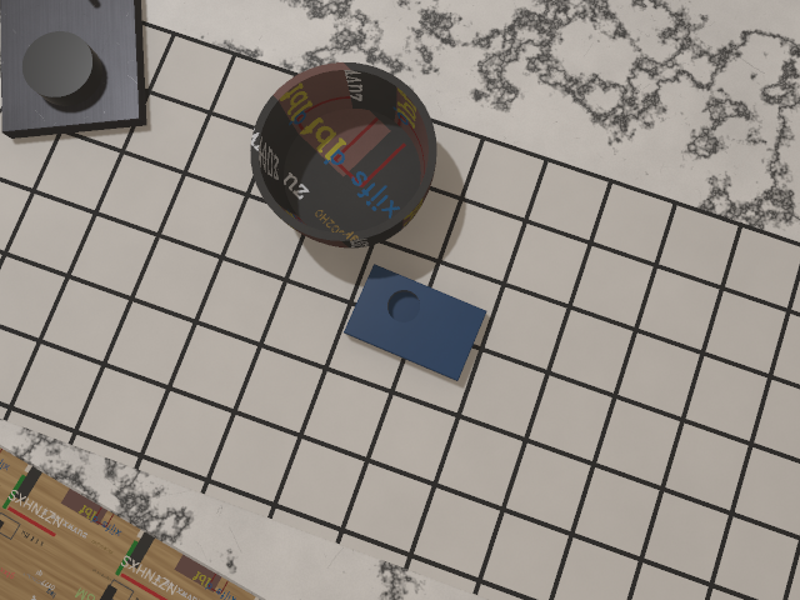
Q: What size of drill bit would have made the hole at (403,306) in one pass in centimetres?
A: 1.7 centimeters
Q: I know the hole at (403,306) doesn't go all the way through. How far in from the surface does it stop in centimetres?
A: 0.7 centimeters
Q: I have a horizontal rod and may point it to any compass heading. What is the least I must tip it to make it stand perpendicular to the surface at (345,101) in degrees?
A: 11°
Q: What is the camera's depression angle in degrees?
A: 81°
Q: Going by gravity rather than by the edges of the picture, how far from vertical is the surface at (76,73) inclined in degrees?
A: 90°
